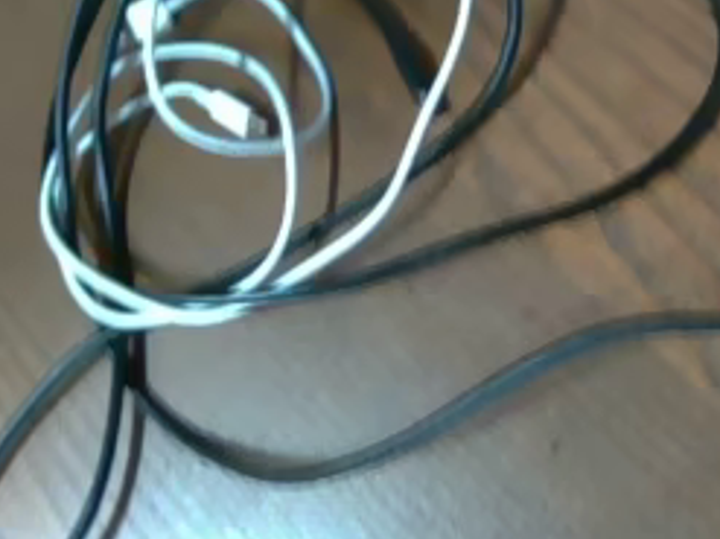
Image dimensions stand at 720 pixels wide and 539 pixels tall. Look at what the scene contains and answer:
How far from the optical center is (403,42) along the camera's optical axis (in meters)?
0.318

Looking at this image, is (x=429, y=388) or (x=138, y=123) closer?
(x=429, y=388)

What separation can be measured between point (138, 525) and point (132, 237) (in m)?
0.098

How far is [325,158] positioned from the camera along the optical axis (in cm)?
31.8

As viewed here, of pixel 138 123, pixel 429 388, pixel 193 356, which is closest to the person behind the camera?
pixel 429 388

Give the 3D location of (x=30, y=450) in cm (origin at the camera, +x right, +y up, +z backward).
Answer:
(-11.4, -6.2, -32.6)

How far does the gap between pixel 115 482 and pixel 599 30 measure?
0.216 m

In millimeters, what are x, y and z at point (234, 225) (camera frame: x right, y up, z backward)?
(-43, 15, -322)

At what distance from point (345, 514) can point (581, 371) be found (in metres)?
0.084

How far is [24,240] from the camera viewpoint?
34.4cm

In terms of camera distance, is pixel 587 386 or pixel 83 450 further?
pixel 83 450

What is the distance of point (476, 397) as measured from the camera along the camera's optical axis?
0.287m

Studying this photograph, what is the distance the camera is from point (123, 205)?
0.335 m

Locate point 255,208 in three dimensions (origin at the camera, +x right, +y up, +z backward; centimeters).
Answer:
(-3.6, 2.1, -32.1)

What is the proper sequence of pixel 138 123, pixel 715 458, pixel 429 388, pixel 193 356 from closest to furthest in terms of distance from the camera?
1. pixel 715 458
2. pixel 429 388
3. pixel 193 356
4. pixel 138 123

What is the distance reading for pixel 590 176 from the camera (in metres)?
0.292

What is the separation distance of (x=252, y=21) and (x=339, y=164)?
6.6 cm

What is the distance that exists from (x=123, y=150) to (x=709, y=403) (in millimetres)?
214

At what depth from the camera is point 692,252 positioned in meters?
0.279

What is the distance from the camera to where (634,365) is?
0.277 m

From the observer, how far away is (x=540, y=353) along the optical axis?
11.22 inches

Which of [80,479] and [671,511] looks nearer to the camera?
[671,511]

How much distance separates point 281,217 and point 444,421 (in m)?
0.087
